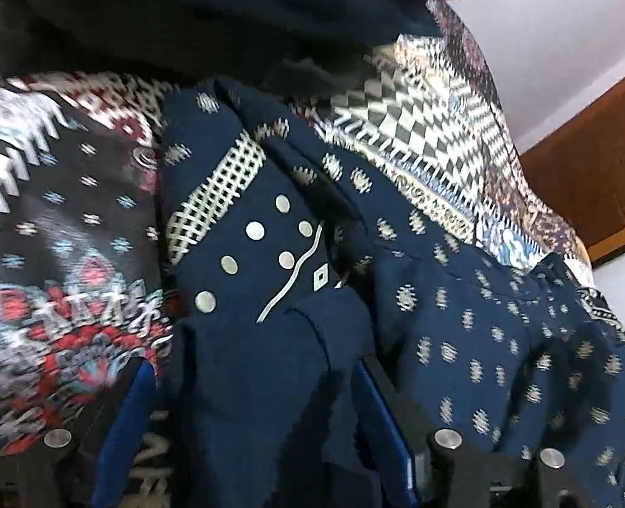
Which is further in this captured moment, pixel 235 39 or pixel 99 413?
pixel 235 39

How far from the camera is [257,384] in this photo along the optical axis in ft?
0.400

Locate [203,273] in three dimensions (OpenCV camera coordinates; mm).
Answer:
(-39, 7, 130)

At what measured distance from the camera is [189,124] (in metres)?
0.152

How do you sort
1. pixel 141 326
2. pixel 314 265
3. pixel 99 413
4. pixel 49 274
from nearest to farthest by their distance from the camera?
1. pixel 99 413
2. pixel 49 274
3. pixel 141 326
4. pixel 314 265

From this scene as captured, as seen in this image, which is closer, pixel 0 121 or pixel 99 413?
pixel 99 413

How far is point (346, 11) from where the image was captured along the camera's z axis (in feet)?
0.561

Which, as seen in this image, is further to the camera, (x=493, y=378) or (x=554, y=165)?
(x=554, y=165)

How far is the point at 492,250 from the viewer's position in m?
0.340

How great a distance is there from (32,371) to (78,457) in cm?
5.8

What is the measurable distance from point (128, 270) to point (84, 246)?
2.0cm

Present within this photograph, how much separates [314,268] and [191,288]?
0.192 ft

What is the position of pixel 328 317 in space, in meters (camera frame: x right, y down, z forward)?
(0.006, 0.024, 0.145)

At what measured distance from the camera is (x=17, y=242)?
0.343ft

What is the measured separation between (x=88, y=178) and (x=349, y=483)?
16.2 cm

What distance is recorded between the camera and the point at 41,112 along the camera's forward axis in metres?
0.132

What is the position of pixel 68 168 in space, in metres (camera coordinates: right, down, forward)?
(-0.104, -0.039, 0.135)

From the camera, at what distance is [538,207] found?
0.554 metres

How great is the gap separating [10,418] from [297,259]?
12.7 cm

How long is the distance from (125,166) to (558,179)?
7.551 ft

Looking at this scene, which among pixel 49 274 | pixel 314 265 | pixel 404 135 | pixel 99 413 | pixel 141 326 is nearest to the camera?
pixel 99 413

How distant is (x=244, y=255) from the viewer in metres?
0.144

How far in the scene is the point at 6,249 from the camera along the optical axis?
0.328ft
